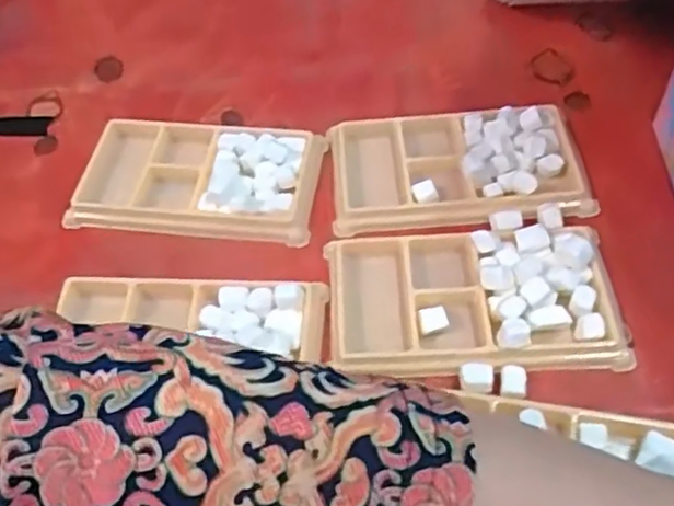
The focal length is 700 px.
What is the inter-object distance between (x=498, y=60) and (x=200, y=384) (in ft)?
1.252

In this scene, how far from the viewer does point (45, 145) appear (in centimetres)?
43.7

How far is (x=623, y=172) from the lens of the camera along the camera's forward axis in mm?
407

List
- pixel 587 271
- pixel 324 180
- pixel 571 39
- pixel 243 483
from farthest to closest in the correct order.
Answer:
pixel 571 39 → pixel 324 180 → pixel 587 271 → pixel 243 483

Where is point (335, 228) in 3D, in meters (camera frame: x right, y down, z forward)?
(-0.001, -0.013, 0.378)

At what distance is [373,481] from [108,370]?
60 mm

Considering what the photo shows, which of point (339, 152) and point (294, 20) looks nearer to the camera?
point (339, 152)

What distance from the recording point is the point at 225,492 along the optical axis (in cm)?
14.2

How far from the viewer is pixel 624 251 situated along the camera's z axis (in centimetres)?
36.8

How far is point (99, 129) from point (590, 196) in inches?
11.52

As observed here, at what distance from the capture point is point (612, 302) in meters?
0.340

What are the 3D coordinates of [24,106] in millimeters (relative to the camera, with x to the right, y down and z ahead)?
(-205, -96, 458)

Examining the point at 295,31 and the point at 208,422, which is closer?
the point at 208,422

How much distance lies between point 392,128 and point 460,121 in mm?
40

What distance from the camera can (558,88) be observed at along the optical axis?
1.436 ft

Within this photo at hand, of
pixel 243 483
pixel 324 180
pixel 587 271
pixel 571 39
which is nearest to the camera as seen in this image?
pixel 243 483

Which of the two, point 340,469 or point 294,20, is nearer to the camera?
point 340,469

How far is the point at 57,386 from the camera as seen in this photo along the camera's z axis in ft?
0.471

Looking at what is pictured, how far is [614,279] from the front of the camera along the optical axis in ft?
1.163

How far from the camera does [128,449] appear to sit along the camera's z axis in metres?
0.141

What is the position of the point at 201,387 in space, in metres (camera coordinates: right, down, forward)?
(-0.028, 0.028, 0.147)

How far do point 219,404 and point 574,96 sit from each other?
36.0cm

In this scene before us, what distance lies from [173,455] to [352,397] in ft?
0.128
